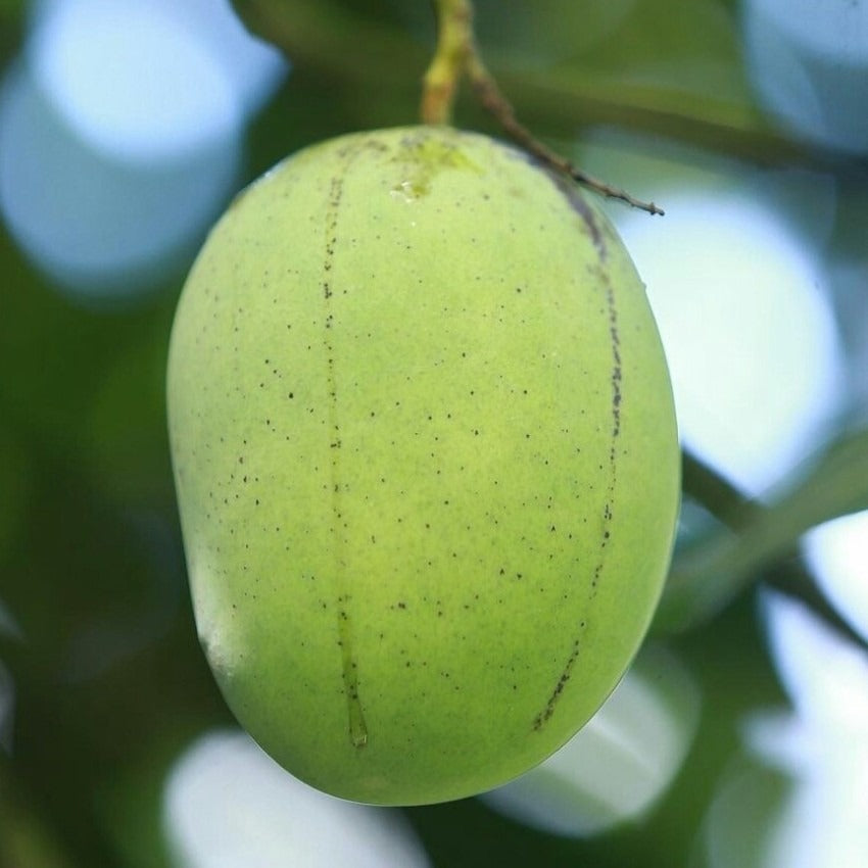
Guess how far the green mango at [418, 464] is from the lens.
12.5in
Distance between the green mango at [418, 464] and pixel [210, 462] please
1.6in
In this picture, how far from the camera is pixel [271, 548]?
12.7in
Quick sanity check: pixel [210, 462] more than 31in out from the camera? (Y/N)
N
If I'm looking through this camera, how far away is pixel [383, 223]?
13.3in
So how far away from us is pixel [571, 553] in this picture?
12.8in
